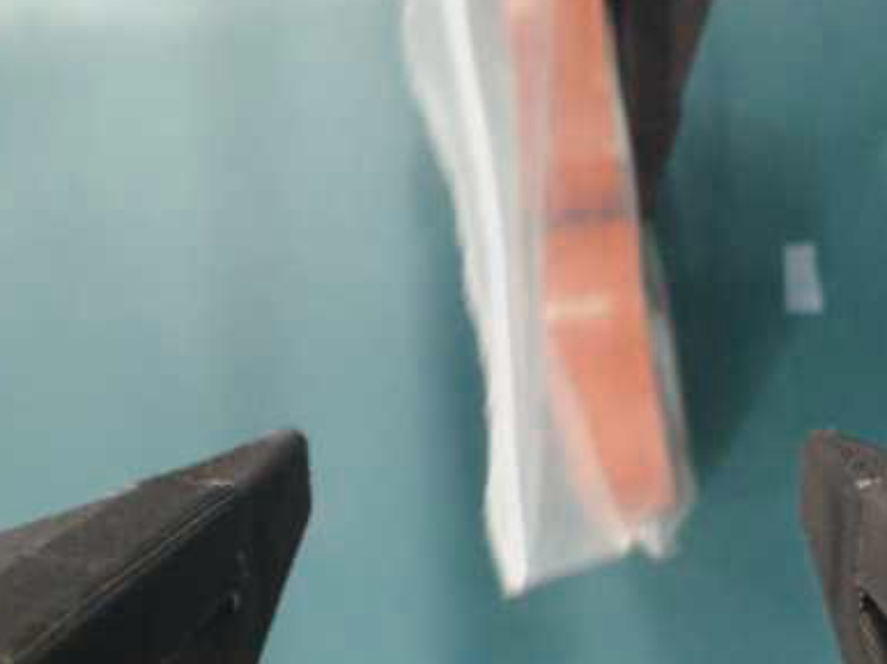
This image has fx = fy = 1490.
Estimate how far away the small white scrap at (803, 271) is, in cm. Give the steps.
Real span ≈ 2.0 cm
Endpoints: (803, 242), (803, 315)
Span in the image = 315 - 242 = 73 px
Depth = focal length * real span / span in the image = 1490 * 2.0 / 73 = 40.8 cm
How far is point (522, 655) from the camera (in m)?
0.39
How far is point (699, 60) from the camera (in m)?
0.41
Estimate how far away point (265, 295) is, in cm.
40.8
